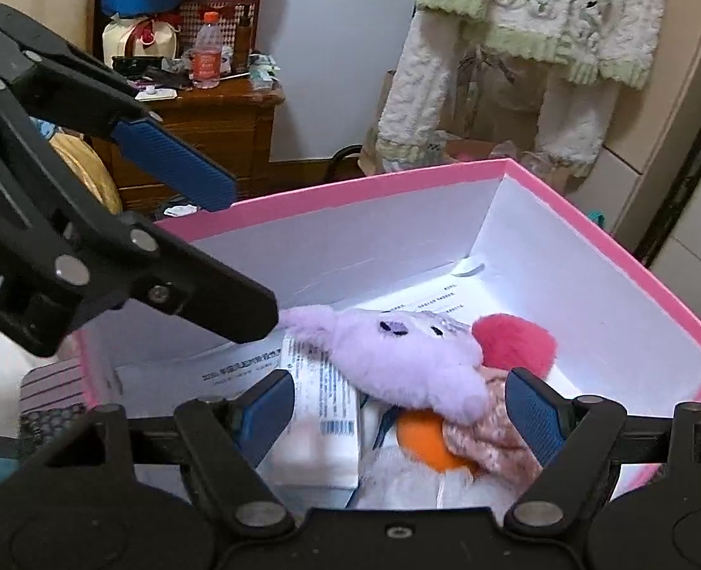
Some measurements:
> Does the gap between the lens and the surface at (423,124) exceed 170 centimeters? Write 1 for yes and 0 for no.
0
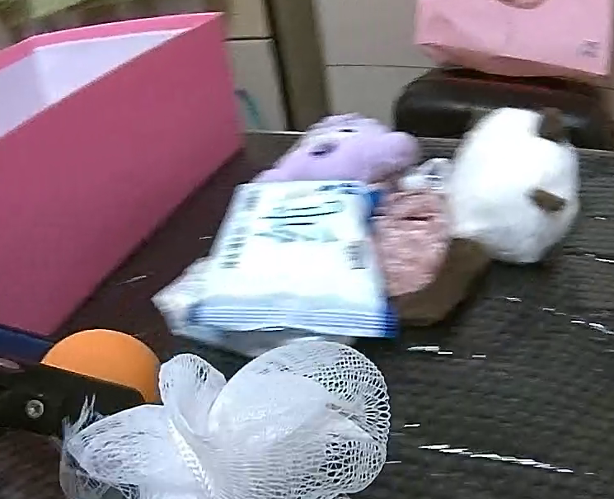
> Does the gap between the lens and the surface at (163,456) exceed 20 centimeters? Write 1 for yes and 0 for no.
0
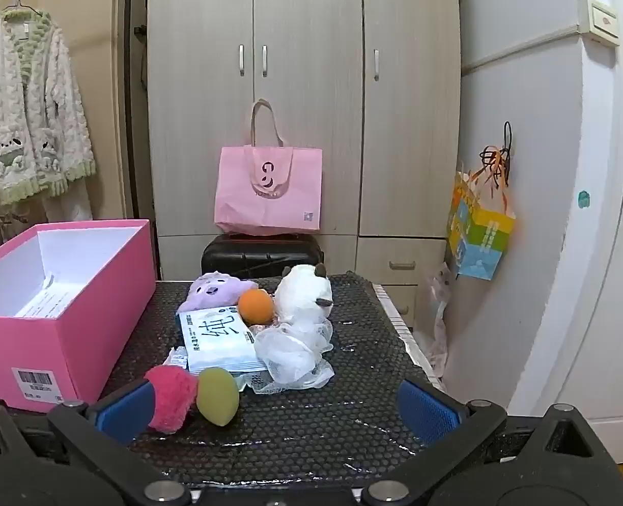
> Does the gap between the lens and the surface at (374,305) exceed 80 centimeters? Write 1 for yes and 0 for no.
0
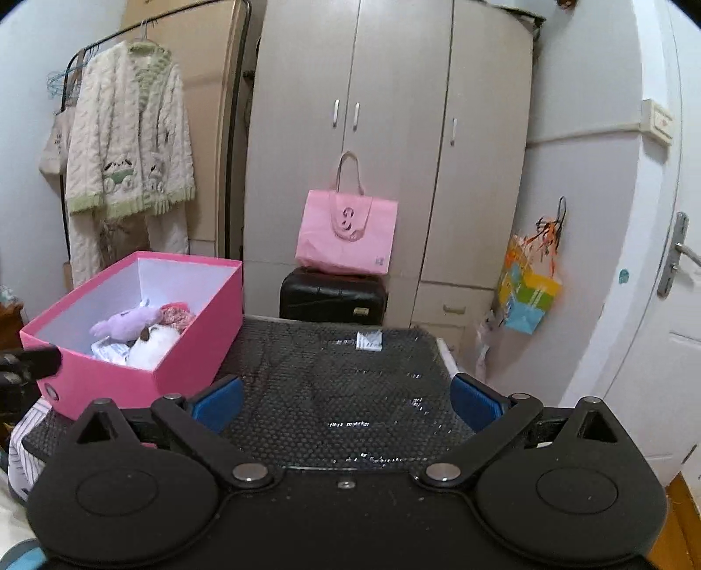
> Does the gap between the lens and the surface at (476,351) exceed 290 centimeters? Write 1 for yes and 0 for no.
0
